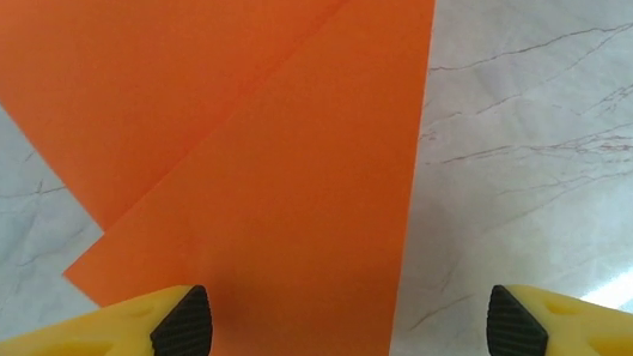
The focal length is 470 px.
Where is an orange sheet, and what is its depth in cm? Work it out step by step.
Location: (200, 17)
Endpoints: (23, 130), (417, 130)
Apparent size = 417 - 23 = 394 px
Actual size ≈ 11.3 cm
Distance from the camera = focal length · actual size / apparent size = 470 · 11.3 / 394 = 13.5 cm
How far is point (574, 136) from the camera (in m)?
0.116
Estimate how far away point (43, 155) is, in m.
0.134
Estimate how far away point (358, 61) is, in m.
0.123
